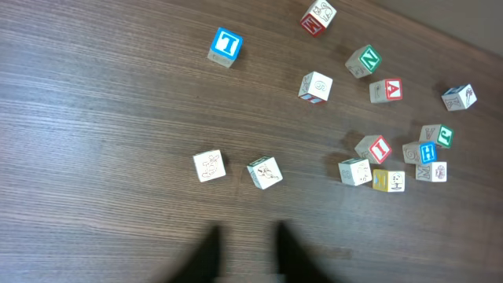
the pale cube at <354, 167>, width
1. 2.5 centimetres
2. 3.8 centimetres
2
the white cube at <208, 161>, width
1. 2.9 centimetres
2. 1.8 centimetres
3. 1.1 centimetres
1
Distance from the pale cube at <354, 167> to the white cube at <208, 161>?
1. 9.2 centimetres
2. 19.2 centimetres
2
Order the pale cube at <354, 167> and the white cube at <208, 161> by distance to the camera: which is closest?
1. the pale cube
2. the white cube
2
